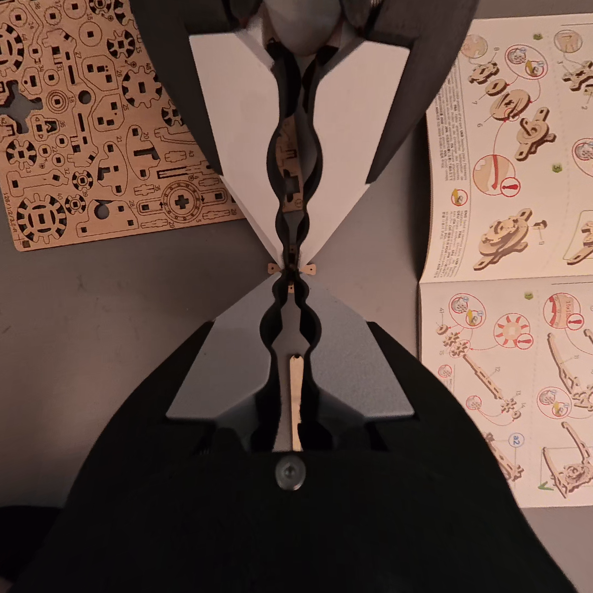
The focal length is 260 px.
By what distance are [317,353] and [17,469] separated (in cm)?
23.6

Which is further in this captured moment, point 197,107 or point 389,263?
point 389,263

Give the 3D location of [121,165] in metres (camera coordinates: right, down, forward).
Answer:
(-0.105, -0.078, 0.152)

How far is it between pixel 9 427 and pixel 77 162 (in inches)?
7.02

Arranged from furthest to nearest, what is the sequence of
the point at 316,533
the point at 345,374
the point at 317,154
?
the point at 317,154
the point at 345,374
the point at 316,533

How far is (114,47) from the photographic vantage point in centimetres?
14.5

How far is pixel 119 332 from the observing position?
0.163 m

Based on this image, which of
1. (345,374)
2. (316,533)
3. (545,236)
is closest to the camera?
(316,533)

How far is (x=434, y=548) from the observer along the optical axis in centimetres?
4.1

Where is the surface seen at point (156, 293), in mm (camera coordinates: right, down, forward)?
(-88, -2, 161)

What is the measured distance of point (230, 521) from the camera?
0.044 metres

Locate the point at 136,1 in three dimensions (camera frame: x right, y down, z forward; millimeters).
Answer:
(-42, -78, 67)

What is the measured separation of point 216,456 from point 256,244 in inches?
4.87

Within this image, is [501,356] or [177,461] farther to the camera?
[501,356]

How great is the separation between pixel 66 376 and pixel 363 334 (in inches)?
7.60

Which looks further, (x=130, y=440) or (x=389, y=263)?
(x=389, y=263)

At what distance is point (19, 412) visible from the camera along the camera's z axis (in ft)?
0.553

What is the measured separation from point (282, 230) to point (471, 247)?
0.107 m

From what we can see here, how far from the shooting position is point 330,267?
15.9 cm

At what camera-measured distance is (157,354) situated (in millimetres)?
165

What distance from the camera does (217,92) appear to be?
8.2 centimetres

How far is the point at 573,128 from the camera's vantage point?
5.41 inches

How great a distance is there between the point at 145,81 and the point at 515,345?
0.273 meters
